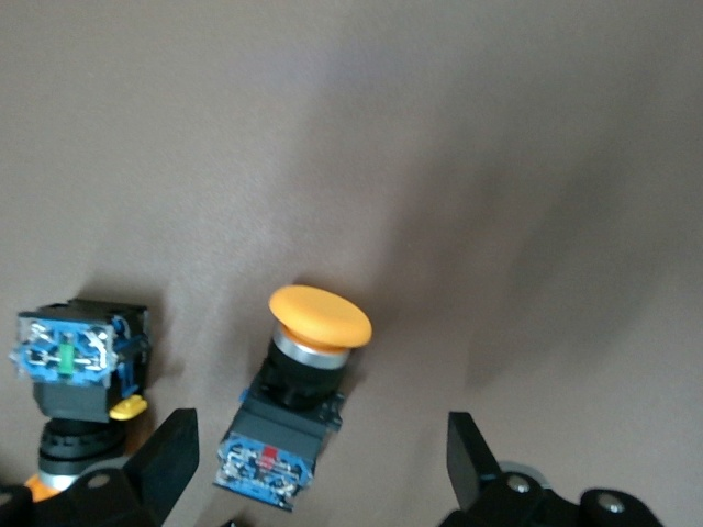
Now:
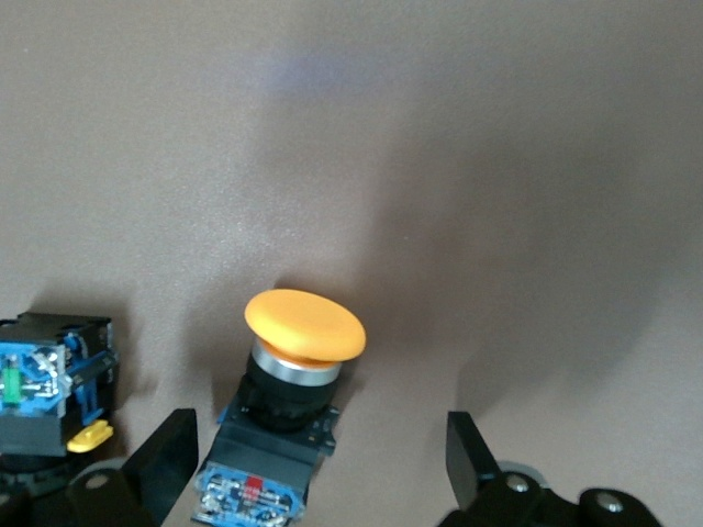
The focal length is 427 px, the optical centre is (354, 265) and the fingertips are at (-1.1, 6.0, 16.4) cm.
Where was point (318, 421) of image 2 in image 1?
[326, 403]
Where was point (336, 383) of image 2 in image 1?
[344, 370]
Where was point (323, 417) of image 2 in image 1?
[331, 400]
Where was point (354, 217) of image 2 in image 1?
[365, 226]
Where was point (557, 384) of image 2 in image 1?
[550, 368]
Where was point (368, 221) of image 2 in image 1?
[378, 229]
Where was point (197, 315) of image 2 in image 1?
[222, 306]
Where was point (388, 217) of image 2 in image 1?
[396, 226]
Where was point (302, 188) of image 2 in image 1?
[321, 199]
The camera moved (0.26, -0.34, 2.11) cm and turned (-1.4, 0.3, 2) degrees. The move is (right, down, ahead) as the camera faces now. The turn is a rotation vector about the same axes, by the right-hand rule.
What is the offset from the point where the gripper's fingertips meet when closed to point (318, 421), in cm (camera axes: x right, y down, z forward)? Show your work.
Match in image 1: (326, 403)
Lens distortion: small
Without the rotation = (326, 403) rotated by (1.4, -0.3, -2) degrees = (329, 393)
Parallax in y = 393 - 421 = -28 px
Pixels from centre = 393 - 265 = 128 px
Depth = (focal length * move down - pixels from centre * move ahead) / parallax = (427 * (-0.34) - 128 * 2.11) / (-28) = (-145.18 - 270.08) / (-28) = -415.26 / (-28) = 14.8 cm
Right of the camera = (x - centre x) * depth / focal length = (318 - 354) * 14.8 / 427 = -1.2 cm
Down from the camera = (y - centre y) * depth / focal length = (421 - 265) * 14.8 / 427 = 5.4 cm
From the fingertips = (right, down, depth) - fingertips = (-1.2, 5.4, 14.8) - (-1.1, 6.0, 16.4) = (-0.1, -0.6, -1.6) cm
Between the fingers? yes
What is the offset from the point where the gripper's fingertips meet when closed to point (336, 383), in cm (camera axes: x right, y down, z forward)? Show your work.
Match in image 1: (344, 370)
Lens distortion: small
Without the rotation = (344, 370) rotated by (1.4, -0.3, -2) degrees = (345, 359)
Parallax in y = 359 - 383 = -24 px
Pixels from centre = 359 - 265 = 94 px
Depth = (focal length * move down - pixels from centre * move ahead) / parallax = (427 * (-0.34) - 94 * 2.11) / (-24) = (-145.18 - 198.34) / (-24) = -343.52 / (-24) = 14.3 cm
Right of the camera = (x - centre x) * depth / focal length = (336 - 354) * 14.3 / 427 = -0.6 cm
Down from the camera = (y - centre y) * depth / focal length = (383 - 265) * 14.3 / 427 = 4.0 cm
From the fingertips = (right, down, depth) - fingertips = (-0.6, 4.0, 14.3) - (-1.1, 6.0, 16.4) = (0.5, -2.0, -2.1) cm
Between the fingers? no
